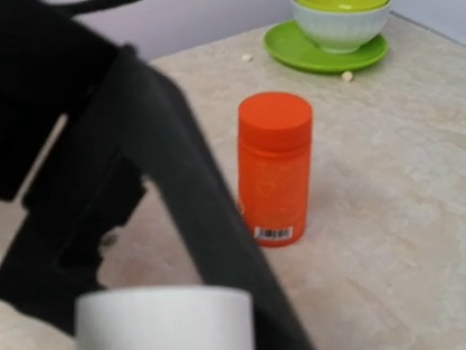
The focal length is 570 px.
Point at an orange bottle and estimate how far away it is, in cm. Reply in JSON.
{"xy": [274, 120], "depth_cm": 36.8}
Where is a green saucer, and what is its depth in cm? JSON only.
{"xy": [289, 47], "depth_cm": 68.1}
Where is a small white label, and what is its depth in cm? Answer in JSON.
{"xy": [277, 235], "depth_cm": 42.0}
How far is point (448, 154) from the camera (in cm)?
49.6
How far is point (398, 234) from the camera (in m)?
0.426
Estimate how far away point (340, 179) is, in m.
0.484
